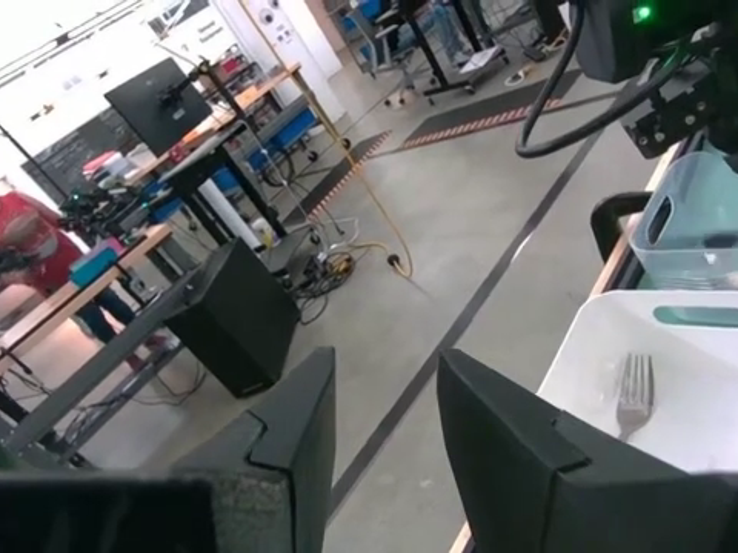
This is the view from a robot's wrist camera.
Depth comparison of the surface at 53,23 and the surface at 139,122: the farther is the surface at 53,23.
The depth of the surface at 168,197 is 2.95 meters.
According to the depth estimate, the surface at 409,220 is 2.95 meters from the camera.
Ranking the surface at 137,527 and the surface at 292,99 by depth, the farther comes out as the surface at 292,99.
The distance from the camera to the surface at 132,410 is 2.88 meters.
